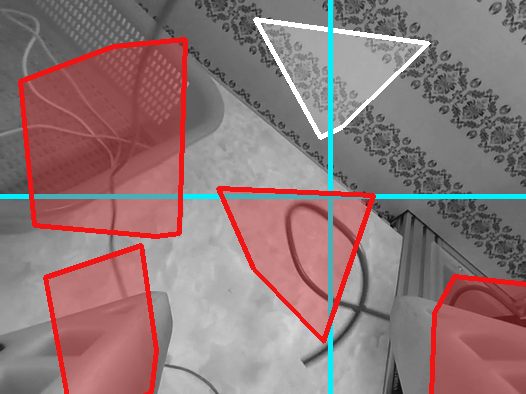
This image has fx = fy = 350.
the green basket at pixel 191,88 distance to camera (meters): 0.381
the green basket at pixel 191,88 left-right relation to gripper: left
